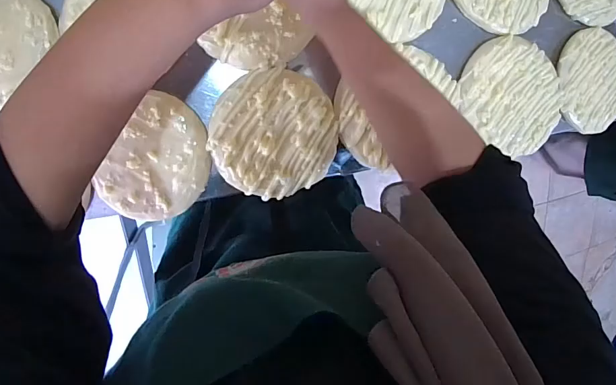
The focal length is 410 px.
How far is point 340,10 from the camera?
12.28 inches

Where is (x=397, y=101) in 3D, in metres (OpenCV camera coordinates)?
(0.074, -0.074, 0.328)

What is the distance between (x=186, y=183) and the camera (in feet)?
1.459

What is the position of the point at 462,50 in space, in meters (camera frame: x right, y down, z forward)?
(0.187, -0.166, 0.448)

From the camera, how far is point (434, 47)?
1.449ft

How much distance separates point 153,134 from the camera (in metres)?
0.428

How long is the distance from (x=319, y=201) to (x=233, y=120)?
0.774 feet

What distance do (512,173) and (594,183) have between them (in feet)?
2.567

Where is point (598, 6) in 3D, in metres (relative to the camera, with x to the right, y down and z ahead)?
(0.398, -0.237, 0.413)

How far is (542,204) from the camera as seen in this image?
133.7cm

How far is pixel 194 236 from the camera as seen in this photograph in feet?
1.976

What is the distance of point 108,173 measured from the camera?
43.1 cm

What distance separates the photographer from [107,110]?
17.3 centimetres

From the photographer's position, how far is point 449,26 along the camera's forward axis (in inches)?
17.30
